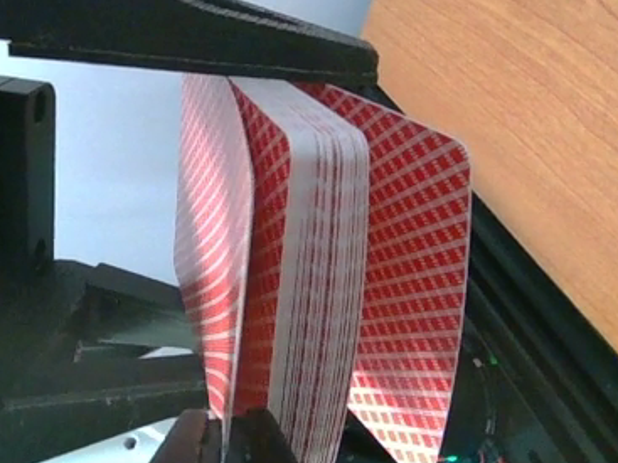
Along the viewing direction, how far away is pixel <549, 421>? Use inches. I'd estimate 12.9 in.
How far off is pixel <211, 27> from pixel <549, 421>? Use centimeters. roughly 28.4 cm
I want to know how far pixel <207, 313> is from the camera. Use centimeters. 12.1 cm or so.
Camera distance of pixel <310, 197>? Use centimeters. 8.6 cm.
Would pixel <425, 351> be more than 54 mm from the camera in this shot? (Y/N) Y
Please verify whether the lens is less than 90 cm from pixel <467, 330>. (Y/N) Y
